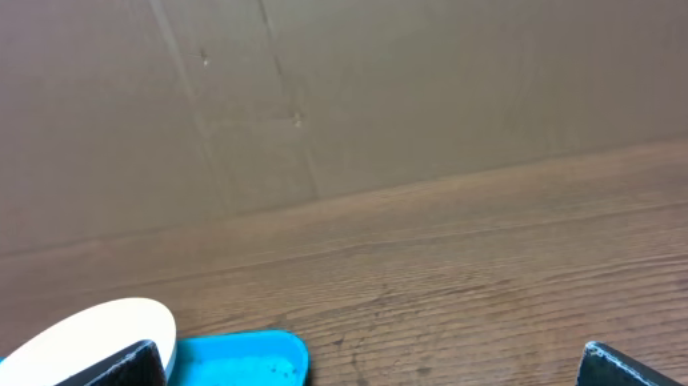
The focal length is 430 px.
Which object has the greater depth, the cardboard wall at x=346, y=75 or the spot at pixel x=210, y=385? cardboard wall at x=346, y=75
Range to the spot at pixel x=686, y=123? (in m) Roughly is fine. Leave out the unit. 0.54
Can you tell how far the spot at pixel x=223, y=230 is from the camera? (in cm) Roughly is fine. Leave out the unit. 65
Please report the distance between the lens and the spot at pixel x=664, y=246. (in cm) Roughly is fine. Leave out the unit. 36
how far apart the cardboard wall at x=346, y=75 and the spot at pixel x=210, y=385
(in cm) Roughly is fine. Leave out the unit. 40
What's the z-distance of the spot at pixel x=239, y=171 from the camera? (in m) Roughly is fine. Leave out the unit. 0.66
